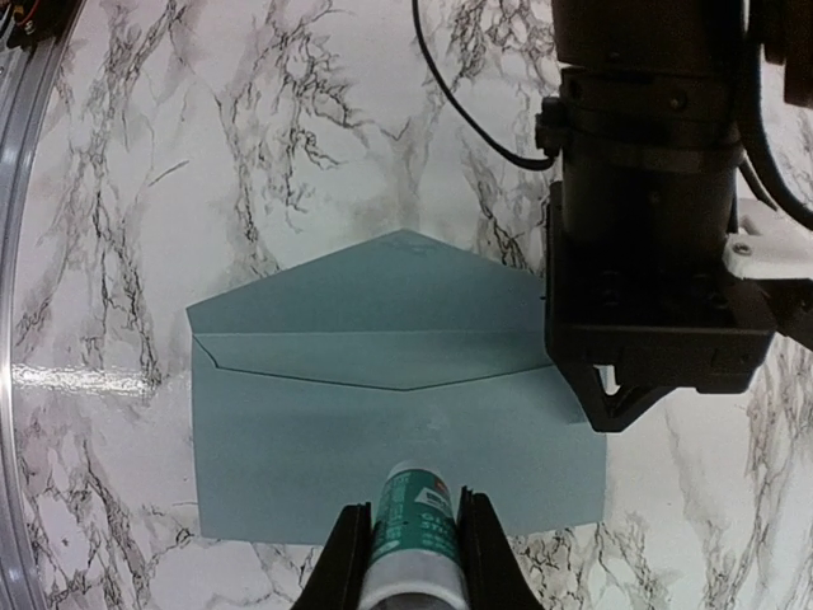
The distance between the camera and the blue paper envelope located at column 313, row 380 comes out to 21.1 centimeters.
